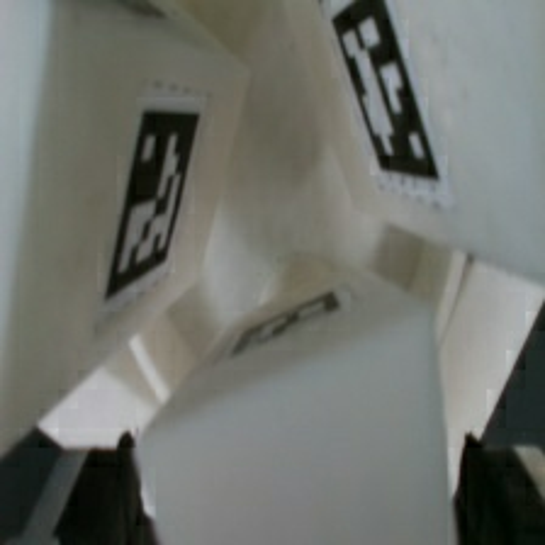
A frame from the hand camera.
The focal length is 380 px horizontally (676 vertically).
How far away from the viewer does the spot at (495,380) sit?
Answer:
About 4 in from the camera.
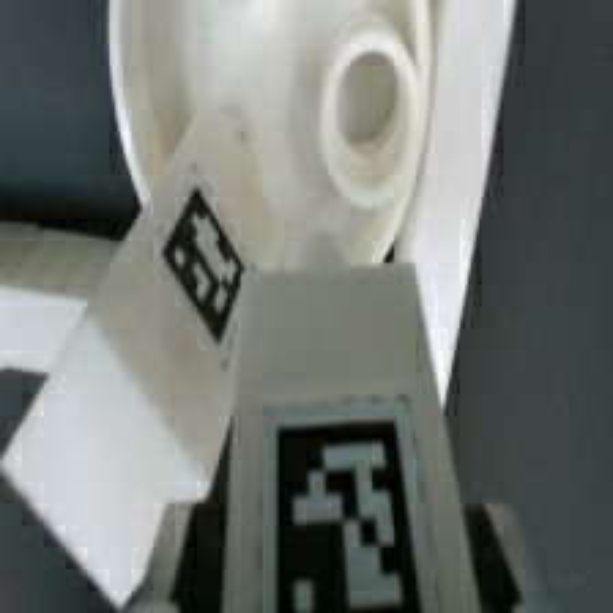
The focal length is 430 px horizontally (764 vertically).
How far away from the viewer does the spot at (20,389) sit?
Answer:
About 8 in from the camera.
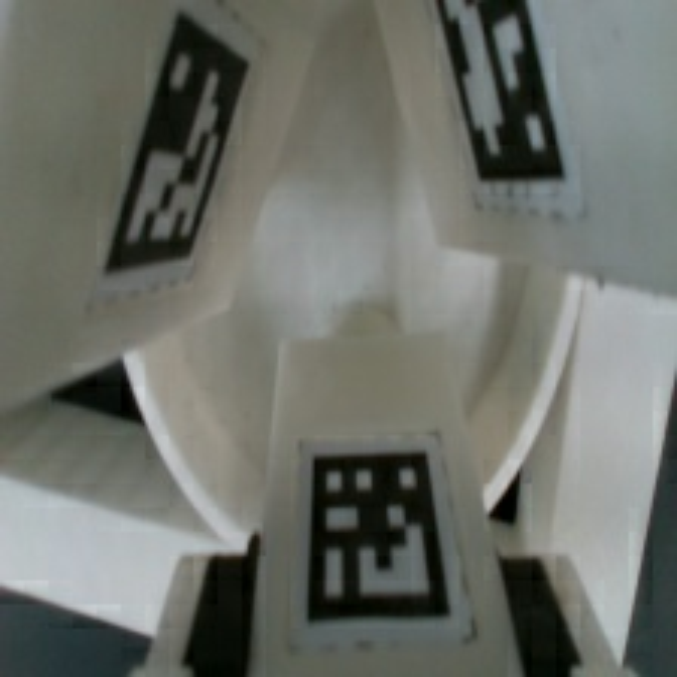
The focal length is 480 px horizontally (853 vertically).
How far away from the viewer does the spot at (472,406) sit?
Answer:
About 5 in from the camera.
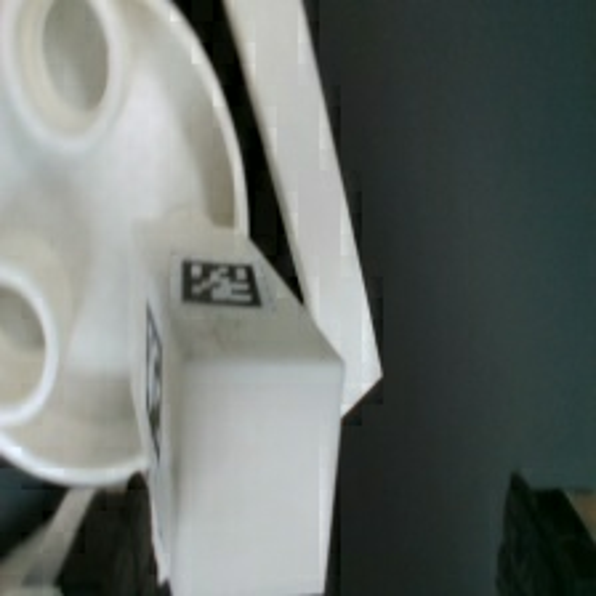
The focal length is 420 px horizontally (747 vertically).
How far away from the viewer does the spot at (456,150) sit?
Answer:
About 7 in from the camera.
